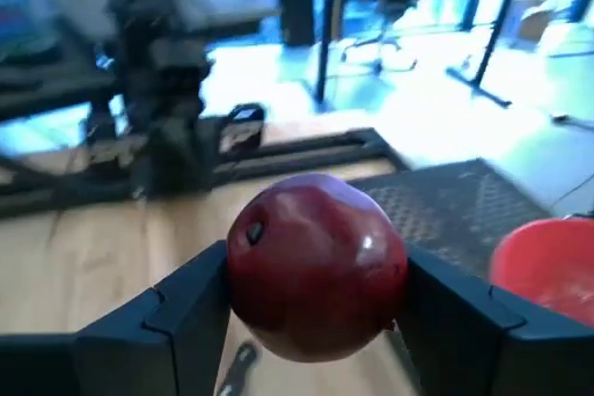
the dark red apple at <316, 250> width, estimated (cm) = 4.3
